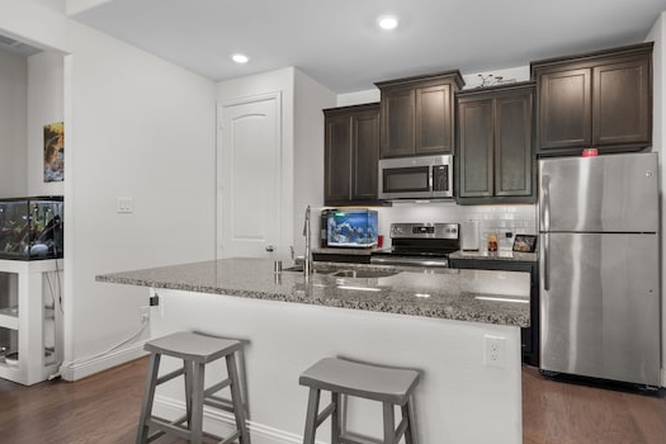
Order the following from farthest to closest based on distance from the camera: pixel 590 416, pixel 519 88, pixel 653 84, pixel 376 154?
pixel 376 154 → pixel 519 88 → pixel 653 84 → pixel 590 416

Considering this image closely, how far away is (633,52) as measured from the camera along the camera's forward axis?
2.73 meters

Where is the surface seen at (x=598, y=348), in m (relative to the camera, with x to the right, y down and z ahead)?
(1.85, 0.88, 2.61)

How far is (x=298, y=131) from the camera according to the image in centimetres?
382

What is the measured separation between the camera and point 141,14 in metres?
2.84

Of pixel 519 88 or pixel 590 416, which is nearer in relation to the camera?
pixel 590 416

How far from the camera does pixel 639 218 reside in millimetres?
2489

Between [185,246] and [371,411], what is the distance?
276cm

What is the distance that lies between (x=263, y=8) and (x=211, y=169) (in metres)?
1.89

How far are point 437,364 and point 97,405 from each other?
221cm

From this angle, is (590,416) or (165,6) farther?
(165,6)

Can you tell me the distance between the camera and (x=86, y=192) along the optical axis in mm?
3044

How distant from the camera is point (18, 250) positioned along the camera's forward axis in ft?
9.70

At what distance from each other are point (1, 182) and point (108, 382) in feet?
6.51

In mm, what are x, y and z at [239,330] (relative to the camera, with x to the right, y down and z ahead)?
(-469, 547, 2013)

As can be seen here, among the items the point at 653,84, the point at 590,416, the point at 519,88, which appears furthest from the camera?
the point at 519,88

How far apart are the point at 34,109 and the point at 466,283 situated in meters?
3.82

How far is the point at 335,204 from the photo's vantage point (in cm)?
422

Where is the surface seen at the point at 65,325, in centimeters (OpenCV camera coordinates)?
(-194, 75, 300)

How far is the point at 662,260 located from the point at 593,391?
1.01 metres

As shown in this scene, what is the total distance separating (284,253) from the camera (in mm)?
3770

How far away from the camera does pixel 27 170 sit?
11.7 ft

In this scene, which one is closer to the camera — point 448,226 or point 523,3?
point 523,3
